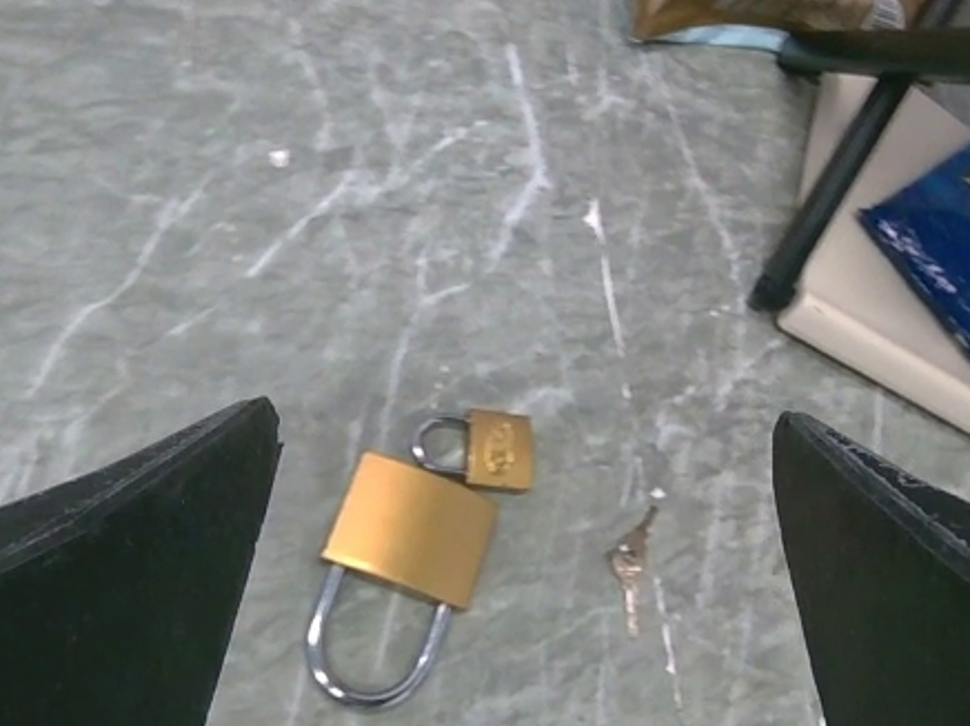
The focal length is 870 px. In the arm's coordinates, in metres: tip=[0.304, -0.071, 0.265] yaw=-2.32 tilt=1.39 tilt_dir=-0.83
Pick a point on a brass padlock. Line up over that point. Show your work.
Brass padlock: at (498, 438)
Spot straight below the gripper: (285, 632)
Error right in the image ≈ 0.083 m
Error up in the image ≈ 0.093 m
Image right, in the arm's axes = (cos(yaw), sin(yaw)) = (cos(-2.32), sin(-2.32)) = (-0.681, -0.732)
Image up, in the arm's axes = (-sin(yaw), cos(yaw)) = (0.732, -0.681)
Move = error right × image right + error up × image up = 0.083 × (-0.681, -0.732) + 0.093 × (0.732, -0.681) = (0.012, -0.124) m
Target = tip + move = (0.304, -0.071) + (0.012, -0.124) = (0.316, -0.195) m
Distance to move = √(0.012² + (-0.124)²) = 0.125 m
Lined up already (within 0.02 m)? 0.125 ≥ 0.02, so no
